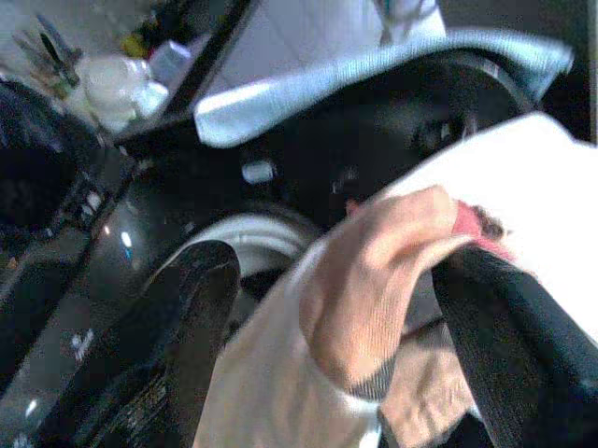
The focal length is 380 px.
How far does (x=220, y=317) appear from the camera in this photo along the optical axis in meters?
0.089

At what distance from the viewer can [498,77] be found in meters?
0.239

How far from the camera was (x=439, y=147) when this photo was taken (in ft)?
0.893

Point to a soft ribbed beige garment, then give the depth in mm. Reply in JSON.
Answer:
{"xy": [373, 298], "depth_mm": 96}

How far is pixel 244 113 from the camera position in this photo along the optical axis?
32.7 centimetres

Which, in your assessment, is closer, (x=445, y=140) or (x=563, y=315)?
(x=563, y=315)

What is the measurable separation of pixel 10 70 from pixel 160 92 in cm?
60.8

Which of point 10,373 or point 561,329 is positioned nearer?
point 561,329

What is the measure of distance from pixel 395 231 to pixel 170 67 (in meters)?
0.962

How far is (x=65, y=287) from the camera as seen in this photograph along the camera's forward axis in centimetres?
37.8

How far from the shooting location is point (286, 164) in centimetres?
34.9

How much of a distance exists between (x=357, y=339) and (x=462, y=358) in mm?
25

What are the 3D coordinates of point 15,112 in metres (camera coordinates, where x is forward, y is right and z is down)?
(0.350, -0.268, -0.103)

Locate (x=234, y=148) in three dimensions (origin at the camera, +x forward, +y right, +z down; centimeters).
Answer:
(36.3, -6.6, -7.1)

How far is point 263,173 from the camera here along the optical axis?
0.368 metres

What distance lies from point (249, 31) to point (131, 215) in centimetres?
69.1

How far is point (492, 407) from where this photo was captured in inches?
2.89

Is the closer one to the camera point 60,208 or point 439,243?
point 439,243
